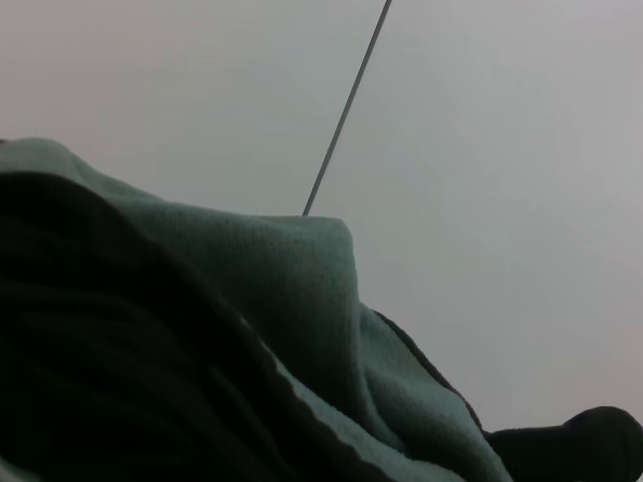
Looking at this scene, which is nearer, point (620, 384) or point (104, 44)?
point (104, 44)

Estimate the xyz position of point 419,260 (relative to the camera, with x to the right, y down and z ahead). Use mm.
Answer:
(73, 15, 489)

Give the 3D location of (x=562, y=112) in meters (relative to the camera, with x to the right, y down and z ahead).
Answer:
(0.197, -0.105, 0.543)

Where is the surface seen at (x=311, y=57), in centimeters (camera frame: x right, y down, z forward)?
(-0.7, -12.6, 45.5)

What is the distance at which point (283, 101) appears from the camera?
44.6 cm

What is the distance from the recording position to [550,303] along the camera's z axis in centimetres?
53.6

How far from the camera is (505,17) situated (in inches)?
20.49

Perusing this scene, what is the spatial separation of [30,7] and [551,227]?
40.5 cm

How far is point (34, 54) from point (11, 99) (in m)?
0.030

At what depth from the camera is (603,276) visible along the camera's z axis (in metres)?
0.558

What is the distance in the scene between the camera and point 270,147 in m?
0.443

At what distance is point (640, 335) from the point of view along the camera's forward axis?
0.575m

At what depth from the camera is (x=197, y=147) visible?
1.383 ft

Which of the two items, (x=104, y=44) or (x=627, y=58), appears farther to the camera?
(x=627, y=58)

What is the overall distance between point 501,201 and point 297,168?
17.3cm

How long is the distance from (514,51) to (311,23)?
0.174 metres

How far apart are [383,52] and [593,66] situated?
7.85 inches

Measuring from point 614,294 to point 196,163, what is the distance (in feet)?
1.214

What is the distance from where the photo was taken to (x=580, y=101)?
1.805 ft

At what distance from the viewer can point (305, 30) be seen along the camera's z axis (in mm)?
453
